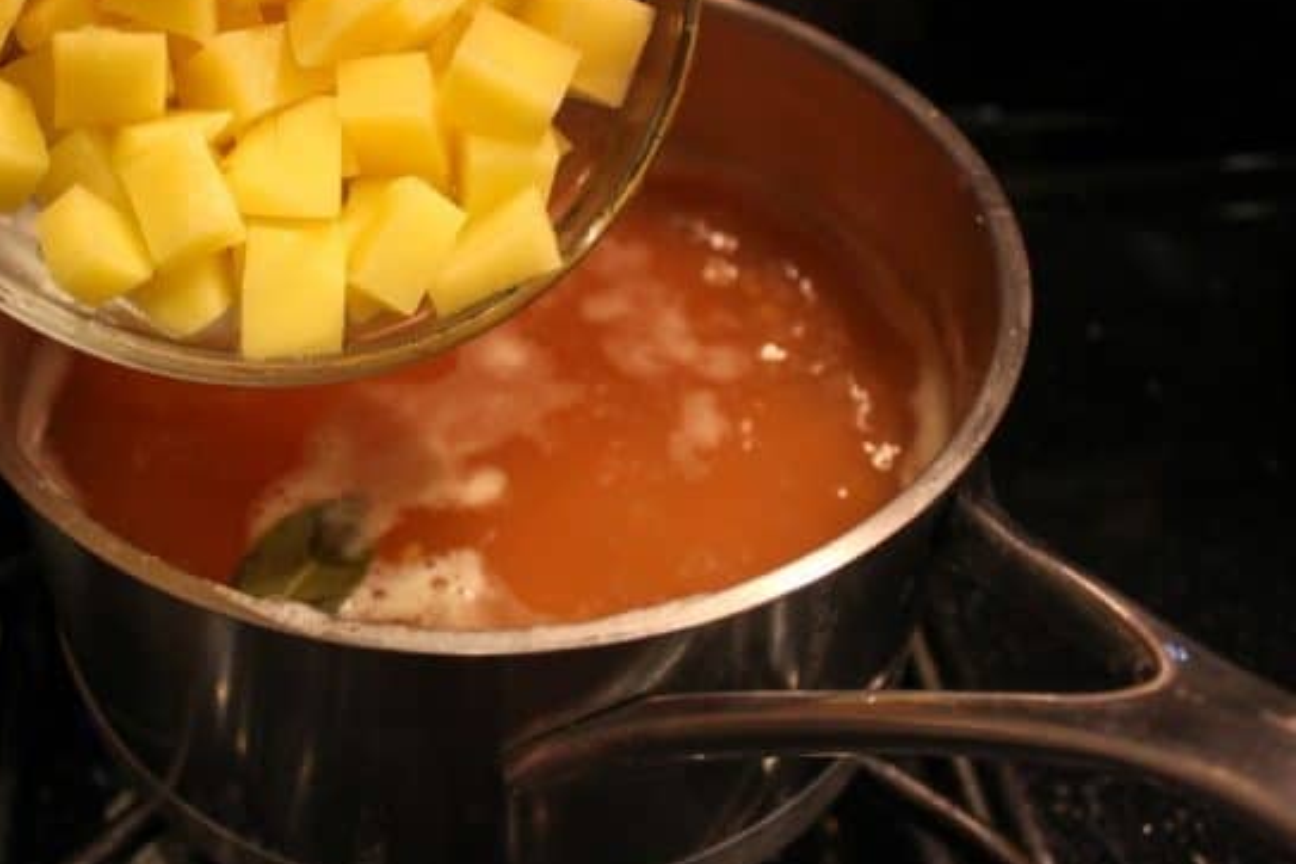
<question>Please report the distance between the lens and the pot rim at (621, 621).</question>
<answer>The camera is 50.8 cm from the pot rim at (621, 621).</answer>
